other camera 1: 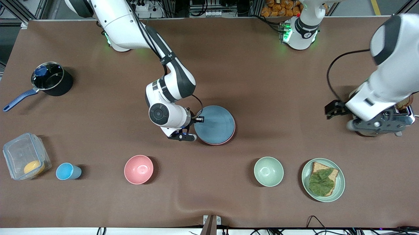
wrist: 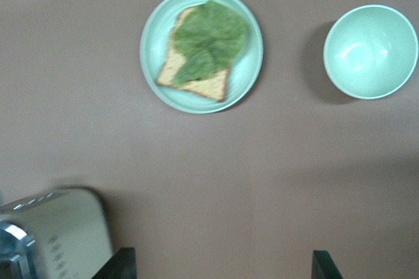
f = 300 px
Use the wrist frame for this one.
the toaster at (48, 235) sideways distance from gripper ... left: 25.9 cm
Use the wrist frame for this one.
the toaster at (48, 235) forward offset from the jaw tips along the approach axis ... 23.8 cm
